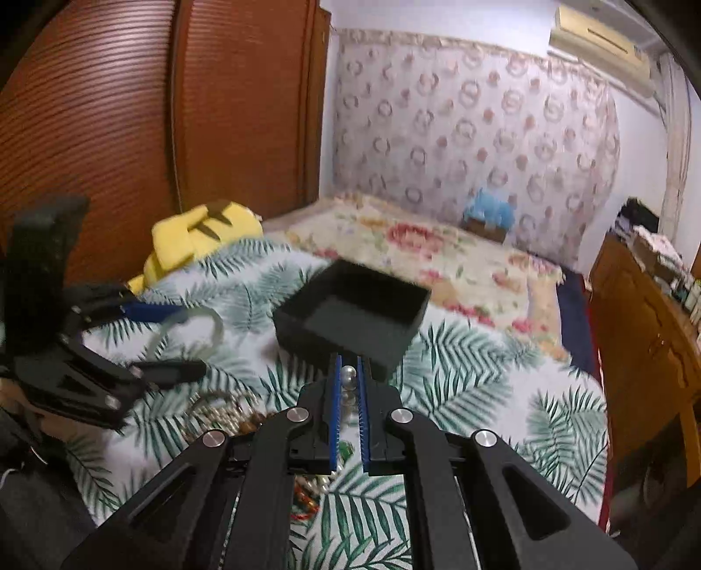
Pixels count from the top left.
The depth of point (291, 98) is 1.02 m.
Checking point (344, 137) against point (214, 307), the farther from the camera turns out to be point (344, 137).
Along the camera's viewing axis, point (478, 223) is 1.69 m out.
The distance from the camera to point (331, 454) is 0.07 m.
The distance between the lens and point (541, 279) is 1.03 m.
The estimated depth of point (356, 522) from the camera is 0.16 m.
